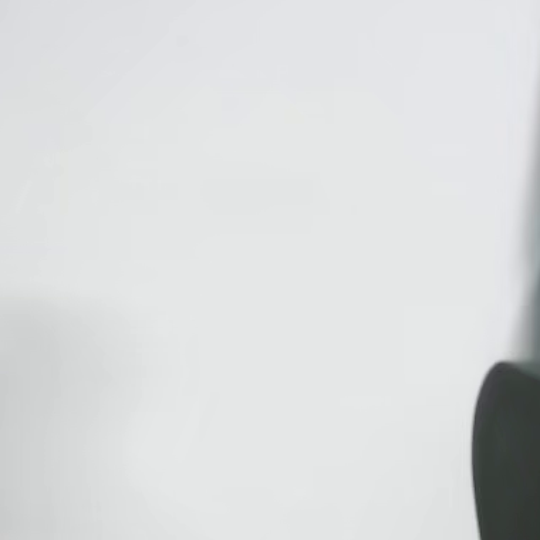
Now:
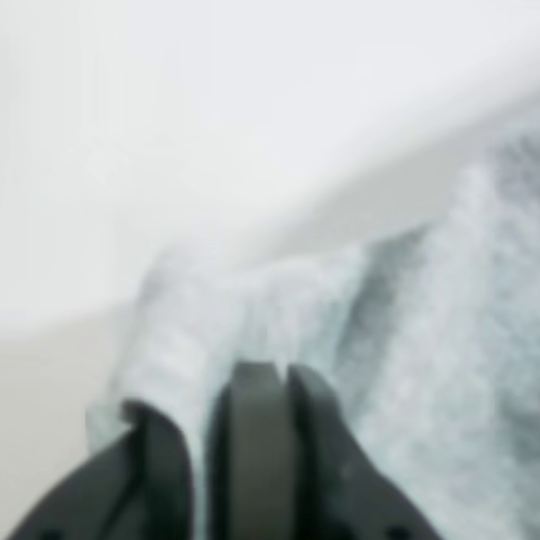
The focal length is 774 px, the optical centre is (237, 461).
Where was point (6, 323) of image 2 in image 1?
[280, 384]
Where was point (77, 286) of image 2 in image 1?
[367, 372]
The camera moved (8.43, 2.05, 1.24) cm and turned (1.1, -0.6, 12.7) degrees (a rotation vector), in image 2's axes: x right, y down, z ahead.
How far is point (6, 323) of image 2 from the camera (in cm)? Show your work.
Match in image 1: (280, 384)
Lens distortion: small
Without the rotation = (280, 384) rotated by (-1.1, 0.6, -12.7) degrees = (272, 390)
Shift in x = 272 − 6 = 266 px
Pixels from centre = 272 − 237 = 35 px
Depth = (focal length × move right − pixels from centre × move ahead) / shift = (774 × 8.43 − 35 × 1.24) / 266 = (6524.82 − 43.4) / 266 = 6481.42 / 266 = 24.4 cm
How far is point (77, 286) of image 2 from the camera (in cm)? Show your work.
Match in image 1: (367, 372)
Lens distortion: small
Without the rotation = (367, 372) rotated by (-1.1, 0.6, -12.7) degrees = (354, 360)
Shift in x = 354 − 77 = 277 px
Pixels from centre = 354 − 237 = 117 px
Depth = (focal length × move right − pixels from centre × move ahead) / shift = (774 × 8.43 − 117 × 1.24) / 277 = (6524.82 − 145.08) / 277 = 6379.74 / 277 = 23.0 cm
